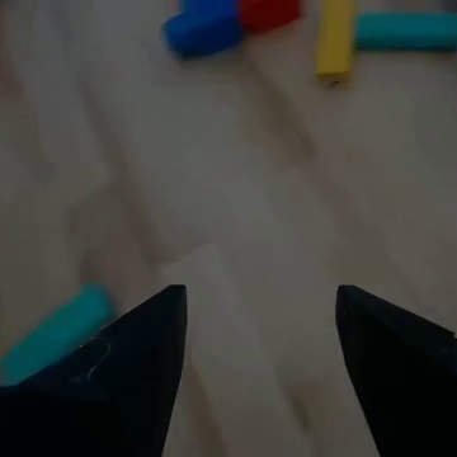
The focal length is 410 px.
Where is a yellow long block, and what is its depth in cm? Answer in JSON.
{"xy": [330, 64], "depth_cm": 29.3}
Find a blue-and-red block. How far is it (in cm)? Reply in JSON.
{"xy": [212, 26], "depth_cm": 31.2}
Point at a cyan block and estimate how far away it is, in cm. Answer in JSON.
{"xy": [79, 319], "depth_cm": 25.5}
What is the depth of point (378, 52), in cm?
30.8
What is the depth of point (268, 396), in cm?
23.2
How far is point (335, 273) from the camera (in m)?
0.25
